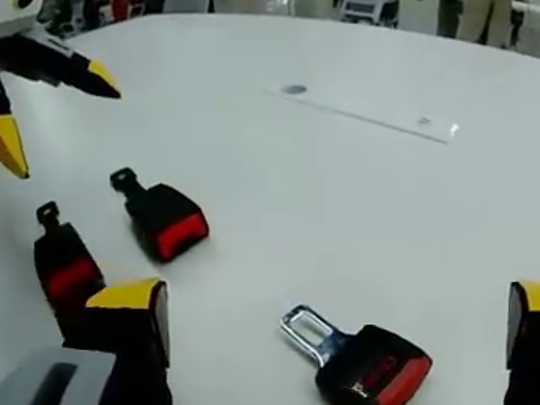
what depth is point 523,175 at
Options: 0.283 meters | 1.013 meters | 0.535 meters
0.283 meters

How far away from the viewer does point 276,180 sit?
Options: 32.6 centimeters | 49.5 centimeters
32.6 centimeters

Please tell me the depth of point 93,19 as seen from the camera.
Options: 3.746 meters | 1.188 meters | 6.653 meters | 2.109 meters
3.746 meters

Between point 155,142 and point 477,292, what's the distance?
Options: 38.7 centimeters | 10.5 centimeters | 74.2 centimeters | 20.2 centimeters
38.7 centimeters

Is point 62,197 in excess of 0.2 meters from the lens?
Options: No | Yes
Yes

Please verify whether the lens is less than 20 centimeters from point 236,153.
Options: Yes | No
No

